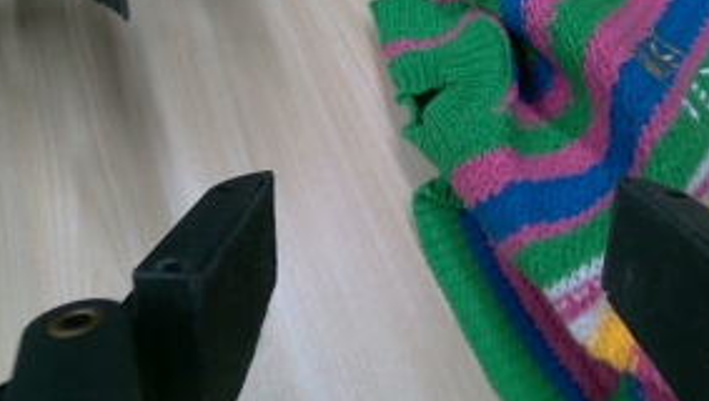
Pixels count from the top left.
1. Measure the straight-line distance from pixel x=276, y=66 to the sweater located at x=584, y=141.
Options: 26.2 cm | 4.3 cm | 7.9 cm | 14.3 cm
14.3 cm
2. Find the distance between the sweater located at x=584, y=141 and the camera.
Options: 64.9 cm | 17.4 cm | 41.9 cm | 27.0 cm
17.4 cm
3. Judging from the image, how far is pixel x=665, y=53 from pixel x=547, y=53?
Options: 7.0 cm | 2.0 cm | 1.0 cm | 3.7 cm
3.7 cm
4. How far from the camera would you say pixel x=319, y=364 is?
Options: 2.5 cm | 10.2 cm | 5.0 cm | 20.7 cm
20.7 cm
5. Along the viewing direction, how far away is pixel x=276, y=66?
Options: 25.3 cm | 15.3 cm
25.3 cm
